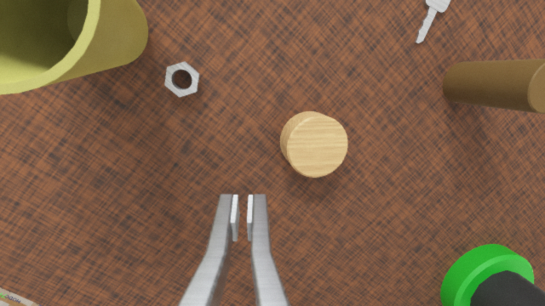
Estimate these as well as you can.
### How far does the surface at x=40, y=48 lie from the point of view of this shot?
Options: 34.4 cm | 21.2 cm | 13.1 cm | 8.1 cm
13.1 cm

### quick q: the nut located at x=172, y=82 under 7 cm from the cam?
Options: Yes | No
No

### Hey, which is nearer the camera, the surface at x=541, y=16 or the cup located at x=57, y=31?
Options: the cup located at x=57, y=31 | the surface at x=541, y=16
the cup located at x=57, y=31

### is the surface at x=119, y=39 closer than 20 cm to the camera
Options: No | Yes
Yes

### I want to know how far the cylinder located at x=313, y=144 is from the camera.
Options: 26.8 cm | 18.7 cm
18.7 cm

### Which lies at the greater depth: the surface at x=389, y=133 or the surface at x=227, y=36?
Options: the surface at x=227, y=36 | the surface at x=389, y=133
the surface at x=389, y=133

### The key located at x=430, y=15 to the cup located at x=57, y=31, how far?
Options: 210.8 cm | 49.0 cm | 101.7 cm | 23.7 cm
23.7 cm

